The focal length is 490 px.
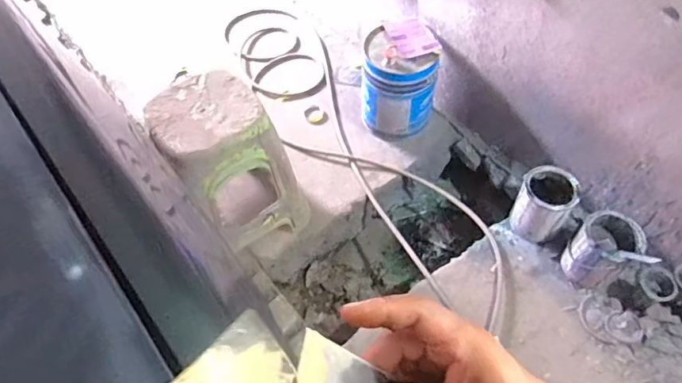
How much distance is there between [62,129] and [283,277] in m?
1.249

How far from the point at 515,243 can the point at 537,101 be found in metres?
0.484

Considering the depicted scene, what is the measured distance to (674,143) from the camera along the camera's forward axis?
1338 mm

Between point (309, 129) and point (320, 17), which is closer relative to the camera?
point (309, 129)

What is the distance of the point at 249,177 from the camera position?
1.856 metres

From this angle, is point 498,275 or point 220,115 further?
point 498,275

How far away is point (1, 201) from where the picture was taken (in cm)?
48.5

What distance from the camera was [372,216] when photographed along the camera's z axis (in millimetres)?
1839

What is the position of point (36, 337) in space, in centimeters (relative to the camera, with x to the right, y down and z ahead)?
(-26.2, 12.6, 42.5)

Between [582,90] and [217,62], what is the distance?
156.9 centimetres

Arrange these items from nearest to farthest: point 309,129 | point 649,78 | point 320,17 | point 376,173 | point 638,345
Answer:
point 649,78 → point 638,345 → point 376,173 → point 309,129 → point 320,17

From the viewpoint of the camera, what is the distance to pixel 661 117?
52.23 inches

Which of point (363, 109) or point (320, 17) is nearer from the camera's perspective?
point (363, 109)

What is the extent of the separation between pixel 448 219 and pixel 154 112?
1197 mm

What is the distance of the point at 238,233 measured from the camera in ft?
4.993

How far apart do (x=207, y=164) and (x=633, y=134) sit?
47.39 inches

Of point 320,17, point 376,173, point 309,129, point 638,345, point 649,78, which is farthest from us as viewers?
point 320,17

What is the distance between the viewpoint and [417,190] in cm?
202.2

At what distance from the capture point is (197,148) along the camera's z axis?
1257 mm

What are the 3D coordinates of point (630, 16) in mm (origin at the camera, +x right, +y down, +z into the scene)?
(726, -438, 1232)

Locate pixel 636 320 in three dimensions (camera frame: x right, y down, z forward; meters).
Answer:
(0.886, 0.387, 1.471)

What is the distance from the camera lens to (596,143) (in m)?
1.546

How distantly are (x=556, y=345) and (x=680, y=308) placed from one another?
0.397m
